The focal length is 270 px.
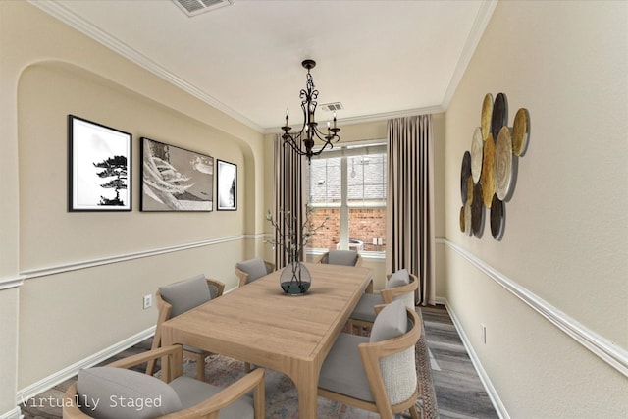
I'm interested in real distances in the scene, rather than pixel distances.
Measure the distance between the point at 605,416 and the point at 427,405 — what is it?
1189mm

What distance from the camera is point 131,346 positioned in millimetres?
2596

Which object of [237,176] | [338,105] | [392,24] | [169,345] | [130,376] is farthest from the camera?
[237,176]

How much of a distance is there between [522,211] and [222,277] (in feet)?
12.2

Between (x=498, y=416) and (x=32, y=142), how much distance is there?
11.8 feet

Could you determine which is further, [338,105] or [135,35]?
[338,105]

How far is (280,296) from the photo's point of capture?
6.35ft

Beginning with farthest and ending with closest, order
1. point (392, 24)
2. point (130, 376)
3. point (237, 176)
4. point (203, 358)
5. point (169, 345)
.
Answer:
point (237, 176), point (392, 24), point (203, 358), point (169, 345), point (130, 376)

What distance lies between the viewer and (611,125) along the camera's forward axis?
2.63ft

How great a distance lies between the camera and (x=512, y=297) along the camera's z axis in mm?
1519

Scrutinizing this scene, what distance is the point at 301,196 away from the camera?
447 centimetres

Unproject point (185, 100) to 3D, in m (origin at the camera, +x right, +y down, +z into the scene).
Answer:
(-1.45, -1.24, 3.06)

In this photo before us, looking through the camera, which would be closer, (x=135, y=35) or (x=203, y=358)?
(x=203, y=358)

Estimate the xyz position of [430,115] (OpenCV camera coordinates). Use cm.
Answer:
(162, -131, 376)

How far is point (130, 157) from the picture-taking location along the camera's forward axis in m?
2.59

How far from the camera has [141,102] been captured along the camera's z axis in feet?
8.95

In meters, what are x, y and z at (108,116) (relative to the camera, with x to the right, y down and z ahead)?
(-1.84, -0.83, 2.42)

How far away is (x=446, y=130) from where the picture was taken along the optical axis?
365 cm

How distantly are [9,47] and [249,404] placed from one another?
2.51 m

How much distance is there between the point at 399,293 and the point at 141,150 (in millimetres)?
2740

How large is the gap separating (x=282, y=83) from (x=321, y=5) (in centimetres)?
121

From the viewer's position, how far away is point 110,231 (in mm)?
2443
